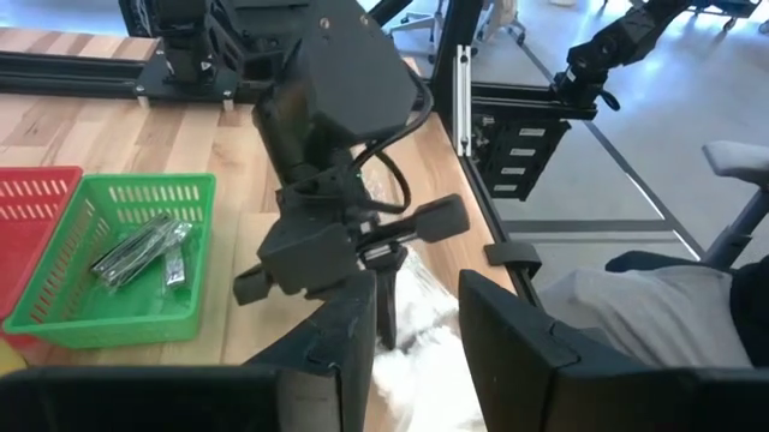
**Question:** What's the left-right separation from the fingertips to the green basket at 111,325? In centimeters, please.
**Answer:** left: 19.7 centimeters

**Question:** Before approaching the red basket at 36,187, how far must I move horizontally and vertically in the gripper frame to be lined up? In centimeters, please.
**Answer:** left: 32.2 centimeters, down: 3.4 centimeters

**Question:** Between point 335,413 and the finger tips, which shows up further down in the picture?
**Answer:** point 335,413

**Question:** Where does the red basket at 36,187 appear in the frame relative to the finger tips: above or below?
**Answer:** above

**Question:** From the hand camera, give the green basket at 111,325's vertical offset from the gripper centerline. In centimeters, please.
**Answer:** down: 10.1 centimeters

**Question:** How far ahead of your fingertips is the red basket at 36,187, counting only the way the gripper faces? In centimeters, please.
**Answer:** 23.3 centimeters

